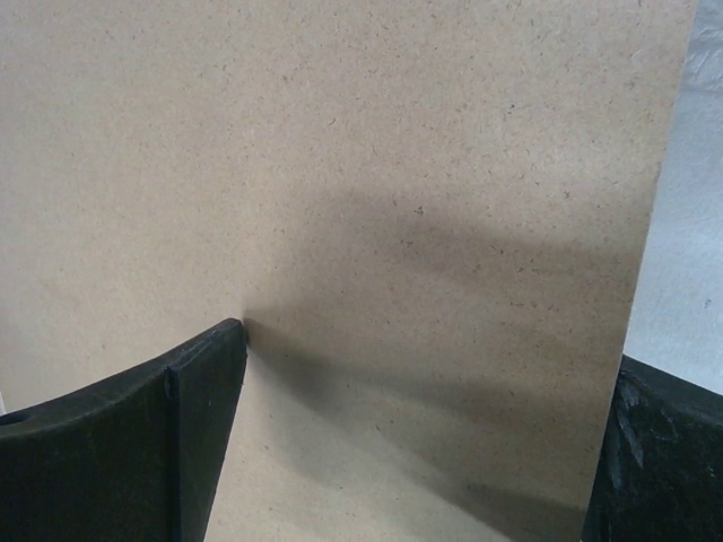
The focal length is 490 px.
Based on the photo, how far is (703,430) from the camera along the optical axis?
0.218 ft

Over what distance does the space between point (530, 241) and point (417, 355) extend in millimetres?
41

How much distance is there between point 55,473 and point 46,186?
168mm

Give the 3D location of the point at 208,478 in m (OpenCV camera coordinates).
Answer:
(-0.037, 0.051, 0.121)

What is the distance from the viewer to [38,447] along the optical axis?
6.6 centimetres

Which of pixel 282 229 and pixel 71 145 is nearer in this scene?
pixel 282 229

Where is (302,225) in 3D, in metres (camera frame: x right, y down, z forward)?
(-0.016, -0.012, 0.134)

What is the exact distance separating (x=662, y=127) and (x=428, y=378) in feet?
0.245

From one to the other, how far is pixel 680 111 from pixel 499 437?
16.0cm

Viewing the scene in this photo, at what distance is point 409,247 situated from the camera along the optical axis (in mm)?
117

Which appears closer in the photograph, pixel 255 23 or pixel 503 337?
pixel 503 337

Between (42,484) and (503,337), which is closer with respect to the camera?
(42,484)

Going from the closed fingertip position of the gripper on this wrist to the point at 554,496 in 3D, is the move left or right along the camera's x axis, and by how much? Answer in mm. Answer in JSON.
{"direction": "right", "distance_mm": 35}

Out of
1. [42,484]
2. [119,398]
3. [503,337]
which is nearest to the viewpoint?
[42,484]

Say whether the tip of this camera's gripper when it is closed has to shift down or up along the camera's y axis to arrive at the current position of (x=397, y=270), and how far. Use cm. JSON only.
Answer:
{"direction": "up", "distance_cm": 1.8}

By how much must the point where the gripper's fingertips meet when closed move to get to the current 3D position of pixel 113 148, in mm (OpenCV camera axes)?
(-94, -59, 24)

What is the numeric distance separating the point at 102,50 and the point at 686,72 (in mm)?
213

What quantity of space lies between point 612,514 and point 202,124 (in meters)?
0.144

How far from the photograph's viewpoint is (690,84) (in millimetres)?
185

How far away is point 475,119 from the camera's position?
0.335 ft

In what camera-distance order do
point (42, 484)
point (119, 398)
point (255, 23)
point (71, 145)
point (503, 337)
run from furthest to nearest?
point (71, 145), point (255, 23), point (503, 337), point (119, 398), point (42, 484)

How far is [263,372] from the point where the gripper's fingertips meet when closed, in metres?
0.042

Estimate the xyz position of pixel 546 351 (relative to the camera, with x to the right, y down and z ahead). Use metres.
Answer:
(0.040, 0.018, 0.104)

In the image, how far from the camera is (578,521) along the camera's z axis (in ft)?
0.356

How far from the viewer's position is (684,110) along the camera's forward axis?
18.8cm

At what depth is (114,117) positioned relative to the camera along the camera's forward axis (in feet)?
0.557

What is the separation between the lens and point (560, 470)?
0.108 m
